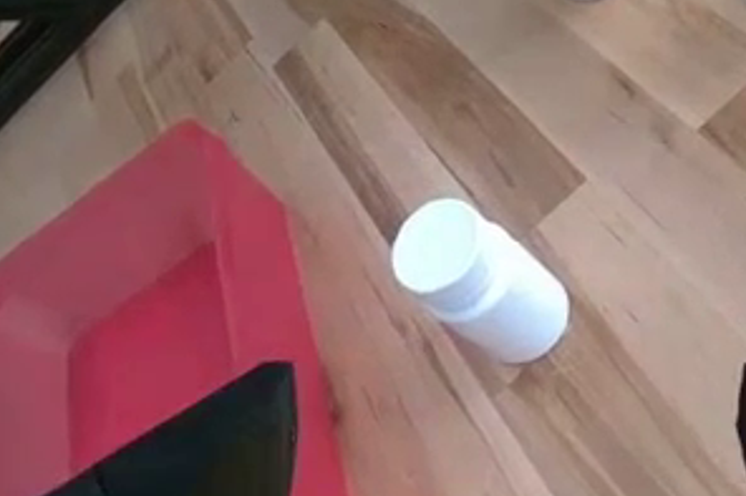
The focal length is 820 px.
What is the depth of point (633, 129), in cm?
34.4
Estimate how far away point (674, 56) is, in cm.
34.9
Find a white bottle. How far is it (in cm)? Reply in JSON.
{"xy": [480, 280], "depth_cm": 27.6}
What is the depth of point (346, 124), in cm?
44.5
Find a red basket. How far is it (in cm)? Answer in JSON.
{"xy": [139, 303], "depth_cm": 46.8}
